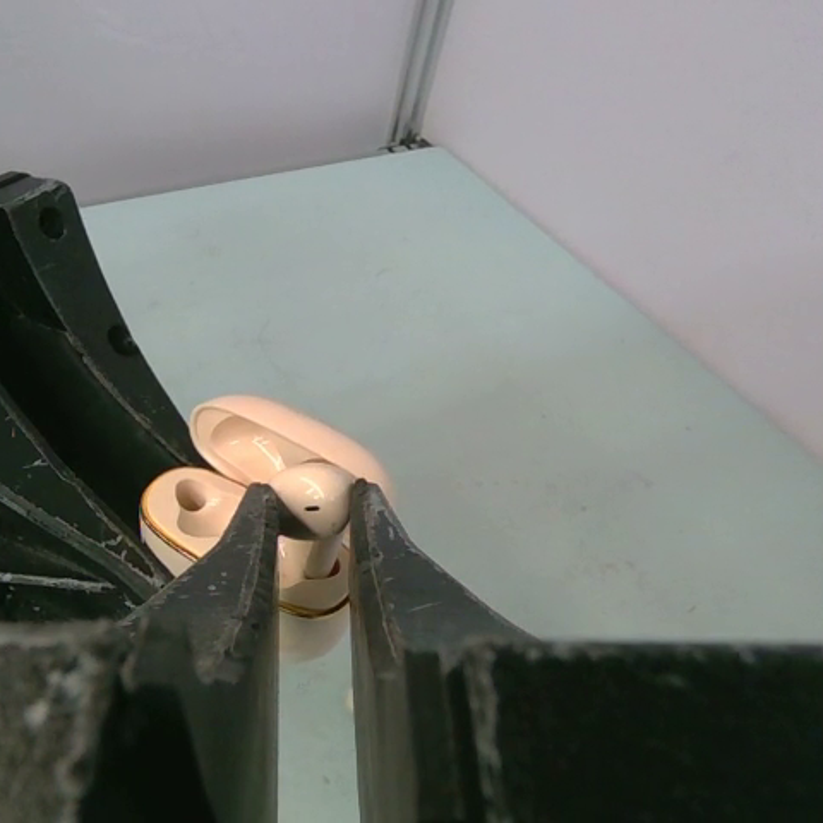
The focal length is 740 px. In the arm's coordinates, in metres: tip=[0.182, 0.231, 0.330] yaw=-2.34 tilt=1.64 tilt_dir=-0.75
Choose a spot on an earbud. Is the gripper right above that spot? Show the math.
Earbud: pixel (311, 484)
Spot straight below the gripper: (316, 501)
Offset right in the image ≈ -0.001 m
Offset up in the image ≈ 0.001 m
Image right, in the arm's axes = (cos(yaw), sin(yaw)) = (cos(-2.34), sin(-2.34)) = (-0.696, -0.718)
Image up, in the arm's axes = (-sin(yaw), cos(yaw)) = (0.718, -0.696)
Move = offset right × image right + offset up × image up = -0.001 × (-0.696, -0.718) + 0.001 × (0.718, -0.696) = (0.001, 0.000) m
New position = tip + move = (0.182, 0.231) + (0.001, 0.000) = (0.183, 0.231) m
Distance to move = √(0.001² + 0.000²) = 0.001 m
Lined up (within 0.02 m)? 0.001 < 0.02, so yes
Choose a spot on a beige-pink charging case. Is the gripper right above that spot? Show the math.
Beige-pink charging case: pixel (256, 438)
Spot straight below the gripper: (316, 501)
Offset right in the image ≈ -0.012 m
Offset up in the image ≈ 0.019 m
Image right, in the arm's axes = (cos(yaw), sin(yaw)) = (cos(-2.34), sin(-2.34)) = (-0.696, -0.718)
Image up, in the arm's axes = (-sin(yaw), cos(yaw)) = (0.718, -0.696)
Move = offset right × image right + offset up × image up = -0.012 × (-0.696, -0.718) + 0.019 × (0.718, -0.696) = (0.022, -0.005) m
New position = tip + move = (0.182, 0.231) + (0.022, -0.005) = (0.204, 0.226) m
Distance to move = √(0.022² + (-0.005)²) = 0.023 m
Lined up (within 0.02 m)? 0.023 ≥ 0.02, so no
